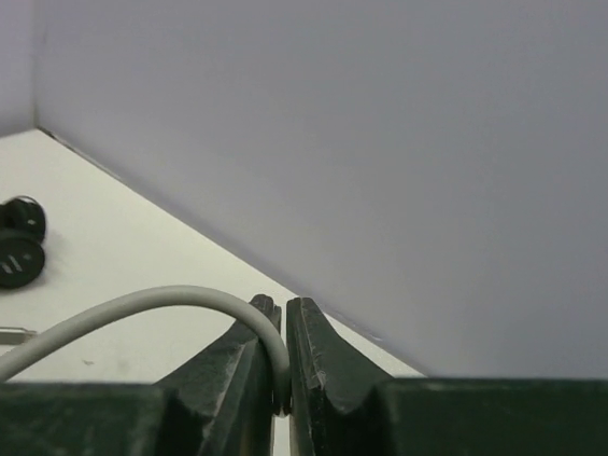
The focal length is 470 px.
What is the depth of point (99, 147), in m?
0.80
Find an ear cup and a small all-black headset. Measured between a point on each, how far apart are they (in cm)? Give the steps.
Ear cup: pixel (24, 213), depth ≈ 56.0 cm
Small all-black headset: pixel (4, 267), depth ≈ 52.6 cm
Offset in the image plane ≈ 6.4 cm
Depth offset = 56.0 - 52.6 = 3.4 cm
Total distance = √(offset in the image plane² + depth offset²) = √(6.4² + 3.4²) = 7.2 cm
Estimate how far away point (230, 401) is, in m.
0.07
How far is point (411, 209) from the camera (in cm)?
55.6
